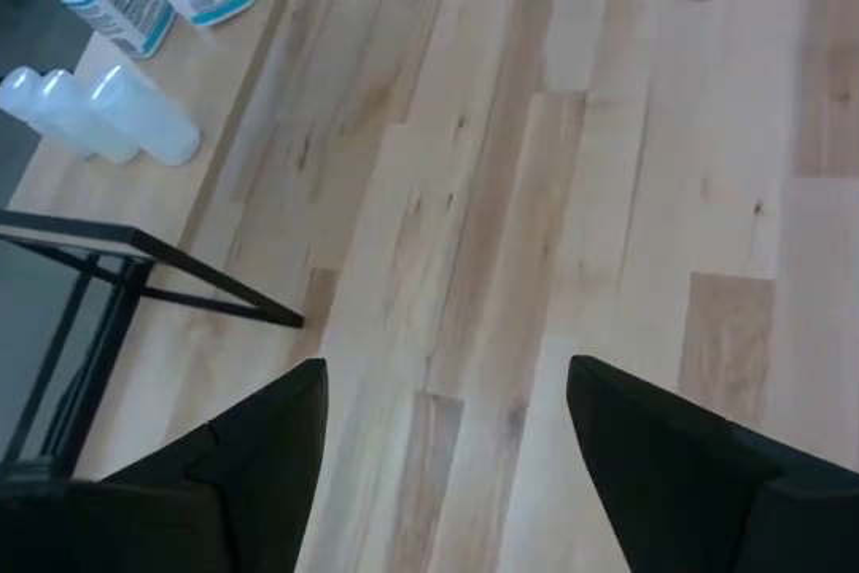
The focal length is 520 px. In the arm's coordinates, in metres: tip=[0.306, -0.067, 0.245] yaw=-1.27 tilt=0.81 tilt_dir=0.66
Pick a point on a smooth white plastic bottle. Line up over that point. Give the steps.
Smooth white plastic bottle: at (18, 93)
Spot straight below the gripper: (552, 465)
Error right in the picture ~ -0.292 m
Error up in the picture ~ 0.222 m
Picture right, in the arm's axes = (cos(yaw), sin(yaw)) = (cos(-1.27), sin(-1.27)) = (0.296, -0.955)
Picture up, in the arm's axes = (-sin(yaw), cos(yaw)) = (0.955, 0.296)
Move = error right * picture right + error up * picture up = -0.292 * (0.296, -0.955) + 0.222 * (0.955, 0.296) = (0.126, 0.345) m
Goal = tip + move = (0.306, -0.067) + (0.126, 0.345) = (0.432, 0.278) m
Distance to move = sqrt(0.126**2 + 0.345**2) = 0.367 m
Lined up before the move (within 0.02 m)? 0.367 >= 0.02, so no
